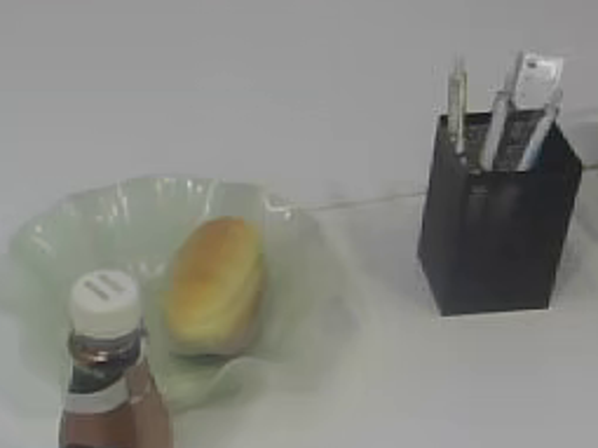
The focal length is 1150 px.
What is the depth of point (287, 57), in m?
1.027
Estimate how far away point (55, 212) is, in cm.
77.0
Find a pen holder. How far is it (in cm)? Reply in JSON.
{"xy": [493, 226], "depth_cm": 71.5}
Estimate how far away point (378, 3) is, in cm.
109.8
